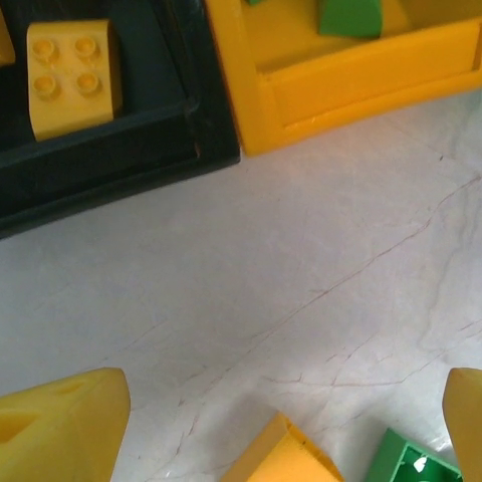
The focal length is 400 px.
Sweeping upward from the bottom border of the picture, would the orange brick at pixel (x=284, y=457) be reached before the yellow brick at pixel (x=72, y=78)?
Yes.
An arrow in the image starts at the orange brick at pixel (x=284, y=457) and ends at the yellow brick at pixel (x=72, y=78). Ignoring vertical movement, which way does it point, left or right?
Left.
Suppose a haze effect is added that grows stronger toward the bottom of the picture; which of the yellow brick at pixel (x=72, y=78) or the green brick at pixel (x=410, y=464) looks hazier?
The green brick.
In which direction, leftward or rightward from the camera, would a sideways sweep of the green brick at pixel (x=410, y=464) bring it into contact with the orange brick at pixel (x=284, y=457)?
Leftward.
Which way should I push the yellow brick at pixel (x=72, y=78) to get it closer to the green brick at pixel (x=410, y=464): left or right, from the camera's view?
Right.
